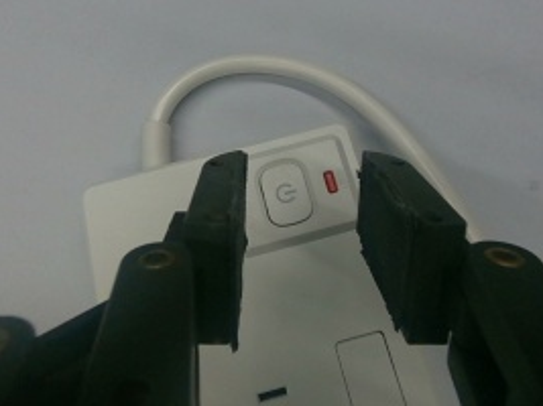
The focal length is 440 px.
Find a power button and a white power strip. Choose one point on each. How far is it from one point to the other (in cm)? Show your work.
Power button: at (281, 179), depth ≈ 12.8 cm
White power strip: at (322, 354), depth ≈ 11.7 cm
Offset across the image ≈ 4.7 cm
Depth offset = 12.8 − 11.7 = 1.1 cm
Distance = √(offset across the image² + depth offset²) = √(4.7² + 1.1²) = 4.8 cm
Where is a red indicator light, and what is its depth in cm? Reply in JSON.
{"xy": [332, 185], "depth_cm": 12.7}
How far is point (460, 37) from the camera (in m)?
0.167
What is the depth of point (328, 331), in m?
0.119
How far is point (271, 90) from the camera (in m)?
0.163
